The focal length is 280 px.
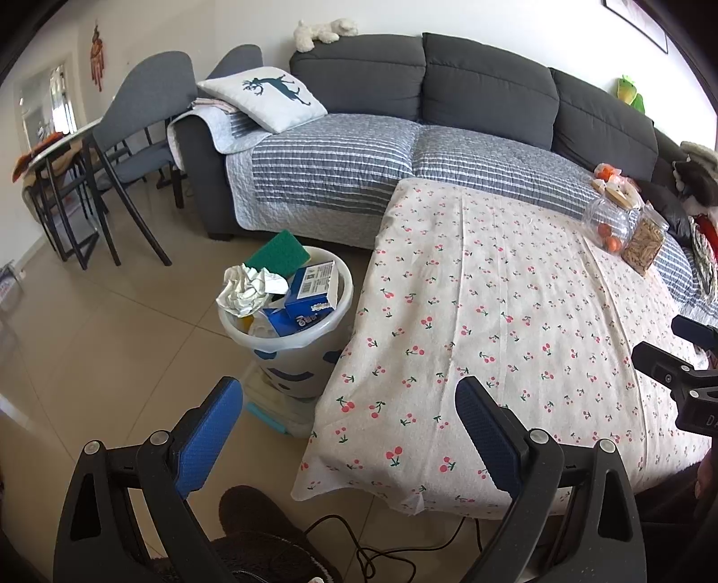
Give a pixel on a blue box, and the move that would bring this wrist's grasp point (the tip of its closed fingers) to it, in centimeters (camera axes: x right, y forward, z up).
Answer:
(312, 292), offset (-4.5, 18.8, 4.7)

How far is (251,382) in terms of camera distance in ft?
1.470

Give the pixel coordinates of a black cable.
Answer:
(381, 552)

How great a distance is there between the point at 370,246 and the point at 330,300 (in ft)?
1.567

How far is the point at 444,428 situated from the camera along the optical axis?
207mm

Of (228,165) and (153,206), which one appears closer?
(228,165)

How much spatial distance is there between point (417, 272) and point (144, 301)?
878mm

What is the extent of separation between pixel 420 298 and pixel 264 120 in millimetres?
712

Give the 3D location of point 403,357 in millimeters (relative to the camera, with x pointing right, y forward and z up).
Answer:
(51, 264, -54)

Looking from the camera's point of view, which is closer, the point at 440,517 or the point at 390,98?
the point at 440,517

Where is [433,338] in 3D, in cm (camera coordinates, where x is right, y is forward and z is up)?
(8.5, 27.5, -3.7)

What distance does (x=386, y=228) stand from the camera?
1.396 ft

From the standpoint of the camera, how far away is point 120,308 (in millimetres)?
716

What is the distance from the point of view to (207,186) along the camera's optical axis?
2.541 feet

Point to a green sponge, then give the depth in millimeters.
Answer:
(278, 254), 371 millimeters

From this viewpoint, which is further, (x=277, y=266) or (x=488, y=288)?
(x=277, y=266)

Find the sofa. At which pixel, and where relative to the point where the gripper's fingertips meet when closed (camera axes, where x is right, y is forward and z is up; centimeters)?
[404, 135], offset (16.7, 60.5, 55.8)

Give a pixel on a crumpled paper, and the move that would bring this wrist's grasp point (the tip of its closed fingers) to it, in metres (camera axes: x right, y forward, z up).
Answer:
(249, 289), offset (-0.122, 0.187, 0.050)

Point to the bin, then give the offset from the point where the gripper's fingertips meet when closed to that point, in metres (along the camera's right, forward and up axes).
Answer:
(292,354), offset (-0.069, 0.185, -0.027)

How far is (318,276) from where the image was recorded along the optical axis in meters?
0.345

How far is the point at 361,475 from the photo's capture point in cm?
19.7

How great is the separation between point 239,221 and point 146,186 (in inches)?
63.36

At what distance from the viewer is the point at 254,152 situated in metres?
0.646
